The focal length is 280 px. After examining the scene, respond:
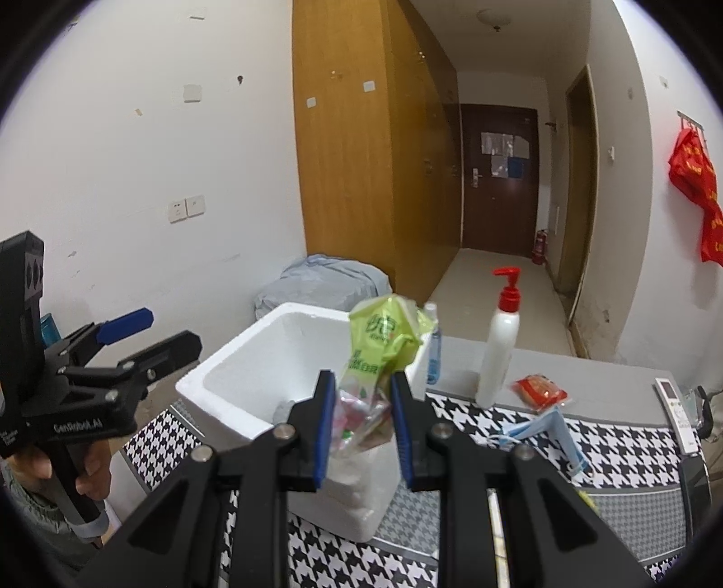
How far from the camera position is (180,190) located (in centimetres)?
87.9

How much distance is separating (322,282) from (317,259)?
276 millimetres

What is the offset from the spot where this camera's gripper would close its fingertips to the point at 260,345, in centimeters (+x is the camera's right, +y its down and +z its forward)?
(-10.9, 0.3, 14.8)

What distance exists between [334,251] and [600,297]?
1.697 metres

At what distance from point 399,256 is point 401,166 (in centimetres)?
50.6

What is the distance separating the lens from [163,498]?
1.71 inches

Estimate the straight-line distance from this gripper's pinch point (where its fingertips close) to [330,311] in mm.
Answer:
182

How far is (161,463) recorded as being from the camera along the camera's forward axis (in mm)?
270

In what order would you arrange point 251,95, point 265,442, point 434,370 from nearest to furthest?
point 265,442
point 434,370
point 251,95

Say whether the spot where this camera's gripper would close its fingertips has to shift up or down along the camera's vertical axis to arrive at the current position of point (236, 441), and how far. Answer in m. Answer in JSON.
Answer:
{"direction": "down", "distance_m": 0.062}

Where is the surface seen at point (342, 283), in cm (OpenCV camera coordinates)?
(-10.1, -12.1, 138.5)

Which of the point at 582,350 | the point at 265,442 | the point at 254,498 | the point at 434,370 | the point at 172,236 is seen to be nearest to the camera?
the point at 254,498

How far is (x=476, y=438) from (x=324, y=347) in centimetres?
23.0

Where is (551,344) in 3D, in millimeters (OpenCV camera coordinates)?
(1347, 262, 1627)

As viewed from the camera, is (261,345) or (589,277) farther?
(589,277)

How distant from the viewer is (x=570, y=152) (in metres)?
1.707

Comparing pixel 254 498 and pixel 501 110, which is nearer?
pixel 254 498

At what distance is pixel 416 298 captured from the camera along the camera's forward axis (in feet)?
6.506

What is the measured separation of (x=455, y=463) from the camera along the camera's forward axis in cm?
6.1

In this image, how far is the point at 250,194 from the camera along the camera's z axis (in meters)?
1.219

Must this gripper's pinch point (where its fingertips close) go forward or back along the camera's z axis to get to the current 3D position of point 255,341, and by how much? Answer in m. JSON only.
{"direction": "forward", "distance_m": 0.140}

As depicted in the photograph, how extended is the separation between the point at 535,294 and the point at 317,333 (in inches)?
103.80

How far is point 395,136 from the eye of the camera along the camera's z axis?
1209mm

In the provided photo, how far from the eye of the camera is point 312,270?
1.553 metres

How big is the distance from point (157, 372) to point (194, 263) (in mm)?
1130

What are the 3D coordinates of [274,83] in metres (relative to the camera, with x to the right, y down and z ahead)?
(-0.484, -1.237, 1.102)
